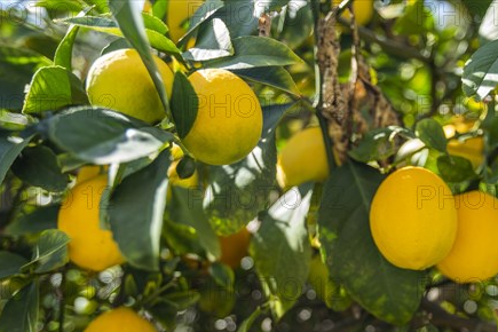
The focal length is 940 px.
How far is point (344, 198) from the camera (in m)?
0.68
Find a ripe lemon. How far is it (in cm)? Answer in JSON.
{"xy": [413, 219], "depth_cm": 61.7}
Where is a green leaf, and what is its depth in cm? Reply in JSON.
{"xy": [362, 249], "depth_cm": 67.0}
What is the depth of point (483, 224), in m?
0.65
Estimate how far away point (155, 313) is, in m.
0.75
